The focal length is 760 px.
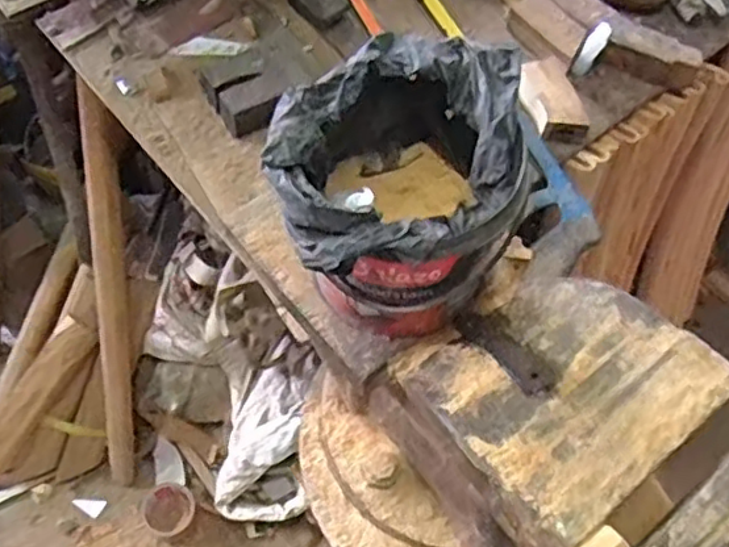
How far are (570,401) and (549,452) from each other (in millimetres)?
32

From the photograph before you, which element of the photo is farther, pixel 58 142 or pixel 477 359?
pixel 58 142

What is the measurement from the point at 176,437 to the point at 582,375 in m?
0.959

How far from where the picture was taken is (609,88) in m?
0.810

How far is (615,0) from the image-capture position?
2.836ft

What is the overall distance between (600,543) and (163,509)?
1028 mm

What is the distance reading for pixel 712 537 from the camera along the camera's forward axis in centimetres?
37.0

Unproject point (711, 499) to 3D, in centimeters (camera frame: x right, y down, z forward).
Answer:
(17.4, 11.3, 37.7)

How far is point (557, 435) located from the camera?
1.293 ft

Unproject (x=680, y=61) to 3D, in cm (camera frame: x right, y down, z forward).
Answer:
(33.0, -22.1, 79.1)

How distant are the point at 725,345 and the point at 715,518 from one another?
1293 millimetres

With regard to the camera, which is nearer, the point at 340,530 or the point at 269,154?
the point at 269,154

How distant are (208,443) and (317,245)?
95.3cm

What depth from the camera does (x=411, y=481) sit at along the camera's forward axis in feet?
1.817

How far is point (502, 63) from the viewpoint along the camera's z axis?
404 mm

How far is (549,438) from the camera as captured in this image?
15.48 inches

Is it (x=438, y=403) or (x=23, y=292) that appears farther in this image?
(x=23, y=292)

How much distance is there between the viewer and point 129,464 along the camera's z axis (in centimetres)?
126.0

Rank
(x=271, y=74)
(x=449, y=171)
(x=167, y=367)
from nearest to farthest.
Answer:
1. (x=449, y=171)
2. (x=271, y=74)
3. (x=167, y=367)

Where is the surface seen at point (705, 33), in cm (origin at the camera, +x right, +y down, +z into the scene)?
(38.8, -27.3, 86.2)

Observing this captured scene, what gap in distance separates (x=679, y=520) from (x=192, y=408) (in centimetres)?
93.5

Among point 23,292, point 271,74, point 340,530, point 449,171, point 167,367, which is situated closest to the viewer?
point 449,171

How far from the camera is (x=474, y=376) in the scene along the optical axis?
0.427m
